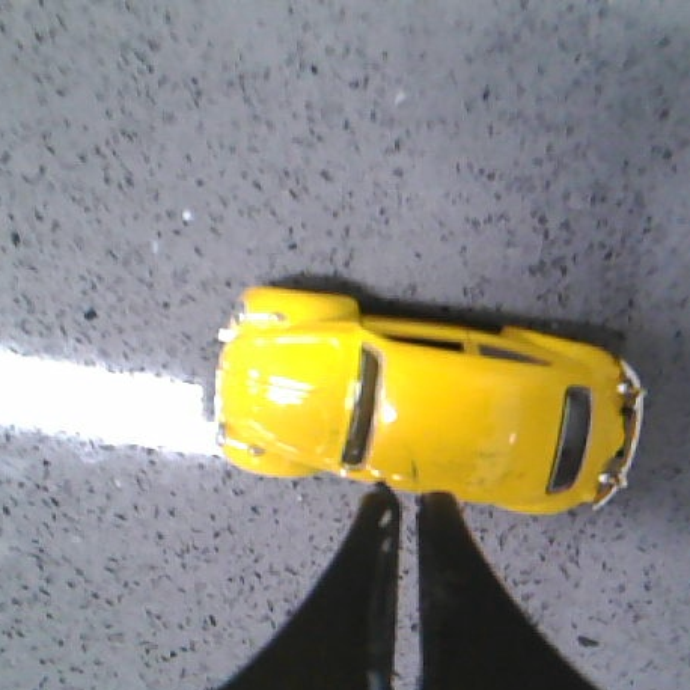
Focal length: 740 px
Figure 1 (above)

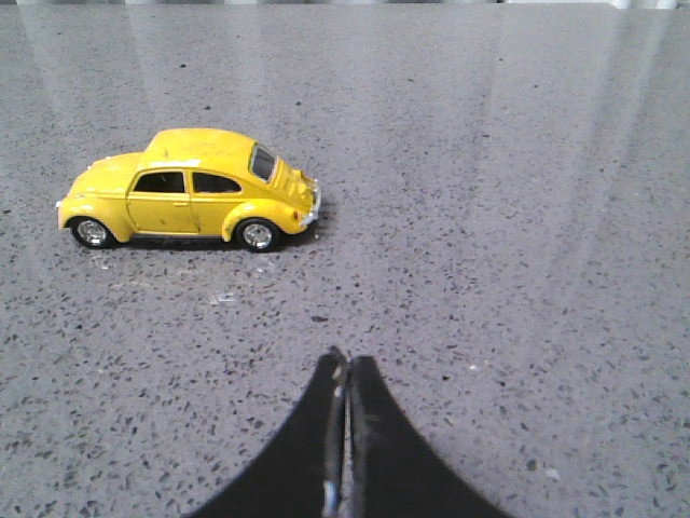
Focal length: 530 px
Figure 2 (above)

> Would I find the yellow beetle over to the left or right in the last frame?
left
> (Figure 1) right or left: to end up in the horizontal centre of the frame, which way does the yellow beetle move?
left
